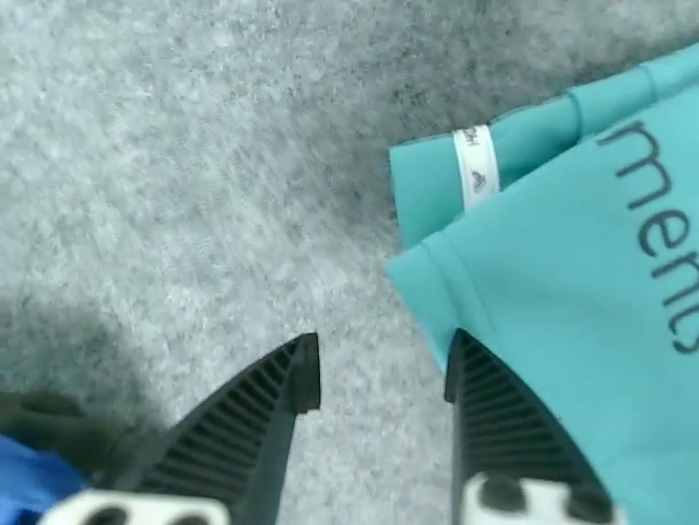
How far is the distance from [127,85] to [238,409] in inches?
4.72

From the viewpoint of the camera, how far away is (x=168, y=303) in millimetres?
175

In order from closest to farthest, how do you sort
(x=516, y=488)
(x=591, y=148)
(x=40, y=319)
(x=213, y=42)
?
(x=516, y=488) < (x=591, y=148) < (x=213, y=42) < (x=40, y=319)

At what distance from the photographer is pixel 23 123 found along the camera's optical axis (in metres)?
0.170

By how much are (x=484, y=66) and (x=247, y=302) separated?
0.357 ft

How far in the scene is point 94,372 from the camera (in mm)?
183

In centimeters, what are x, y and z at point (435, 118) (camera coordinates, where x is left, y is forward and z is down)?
(-2.8, 15.6, -4.6)

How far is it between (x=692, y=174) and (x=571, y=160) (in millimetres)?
33

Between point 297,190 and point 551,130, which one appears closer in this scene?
point 551,130

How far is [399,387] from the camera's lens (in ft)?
0.565

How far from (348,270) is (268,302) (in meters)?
0.031

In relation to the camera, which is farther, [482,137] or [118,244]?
[118,244]

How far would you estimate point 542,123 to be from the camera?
0.142 m

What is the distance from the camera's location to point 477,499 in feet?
0.239

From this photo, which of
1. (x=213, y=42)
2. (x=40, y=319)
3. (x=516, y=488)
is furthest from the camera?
(x=40, y=319)

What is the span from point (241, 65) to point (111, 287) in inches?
3.53

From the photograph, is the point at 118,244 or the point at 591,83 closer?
the point at 591,83

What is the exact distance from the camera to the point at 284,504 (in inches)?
7.26

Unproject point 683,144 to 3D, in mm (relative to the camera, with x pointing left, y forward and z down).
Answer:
(-92, 136, -33)

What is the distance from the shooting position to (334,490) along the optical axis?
0.594ft

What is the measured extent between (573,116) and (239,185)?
0.105 meters

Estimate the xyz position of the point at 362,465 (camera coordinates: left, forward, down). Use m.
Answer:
(-0.005, 0.178, 0.073)

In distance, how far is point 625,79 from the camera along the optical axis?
0.466 feet
